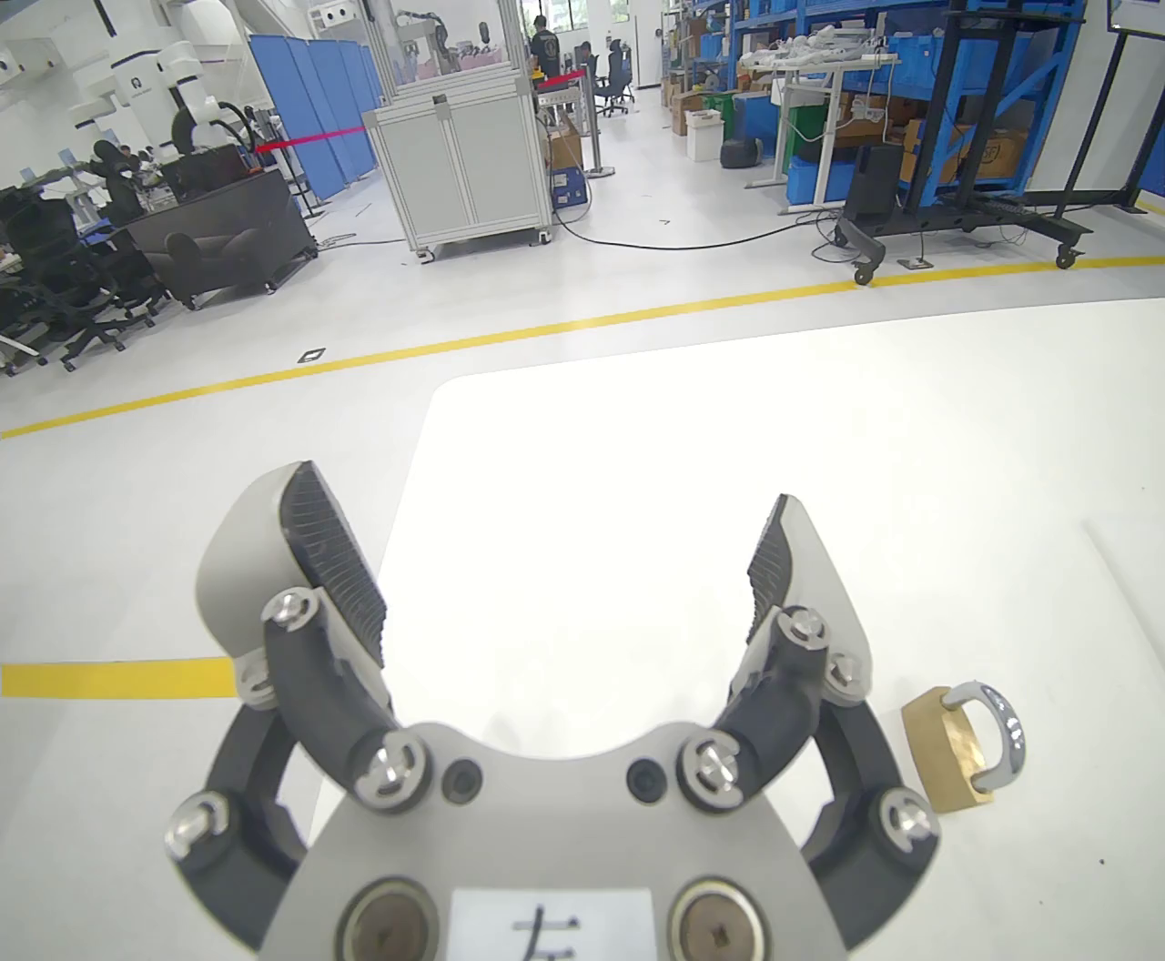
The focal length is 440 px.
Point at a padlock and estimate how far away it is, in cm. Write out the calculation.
Pixel: (944, 745)
Opposite edges: (952, 689), (985, 802)
Size in the image = √((985 − 952)² + (802 − 689)²) = 118 px
Real size ≈ 4.8 cm
Distance from the camera = focal length × real size ÷ size in the image = 440 × 4.8 ÷ 118 = 17.9 cm
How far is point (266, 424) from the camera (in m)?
1.921
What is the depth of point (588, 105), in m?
4.017
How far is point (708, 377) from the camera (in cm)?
40.3
